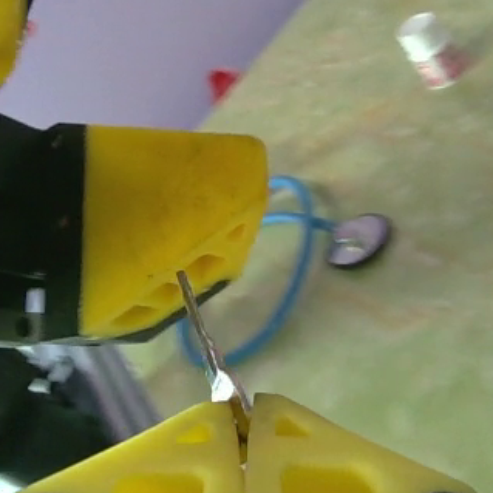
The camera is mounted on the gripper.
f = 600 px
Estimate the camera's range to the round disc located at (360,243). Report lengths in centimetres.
about 38.9 cm

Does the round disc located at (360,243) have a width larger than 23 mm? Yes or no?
yes

